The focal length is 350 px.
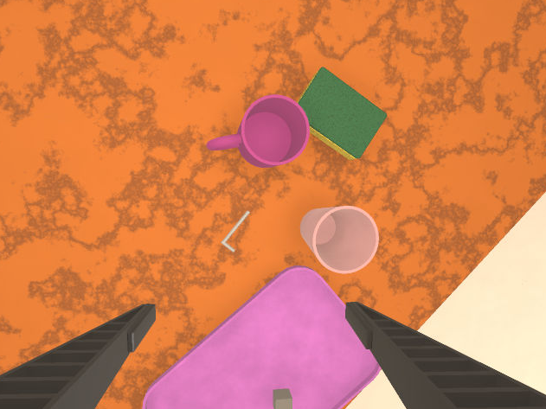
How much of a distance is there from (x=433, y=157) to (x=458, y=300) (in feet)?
1.904

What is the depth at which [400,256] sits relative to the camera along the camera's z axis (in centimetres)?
47.3

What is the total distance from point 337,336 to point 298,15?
0.410m

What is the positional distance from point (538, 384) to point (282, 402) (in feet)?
1.612

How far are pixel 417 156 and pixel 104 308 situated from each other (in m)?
0.441

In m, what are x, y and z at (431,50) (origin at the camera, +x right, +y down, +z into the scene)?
(0.201, -0.196, 0.460)

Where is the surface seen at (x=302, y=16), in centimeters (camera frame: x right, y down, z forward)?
(3.5, -22.6, 43.0)

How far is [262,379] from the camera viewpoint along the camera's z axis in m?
0.450

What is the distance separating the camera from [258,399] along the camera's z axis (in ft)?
1.480

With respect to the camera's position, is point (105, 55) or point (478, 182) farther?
point (478, 182)

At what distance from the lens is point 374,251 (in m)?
0.363

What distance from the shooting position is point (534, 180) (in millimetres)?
498

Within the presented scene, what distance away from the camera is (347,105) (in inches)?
16.37

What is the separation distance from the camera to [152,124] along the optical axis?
0.409 m

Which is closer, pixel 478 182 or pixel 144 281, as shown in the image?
pixel 144 281

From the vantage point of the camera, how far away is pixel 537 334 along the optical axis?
2.246 feet
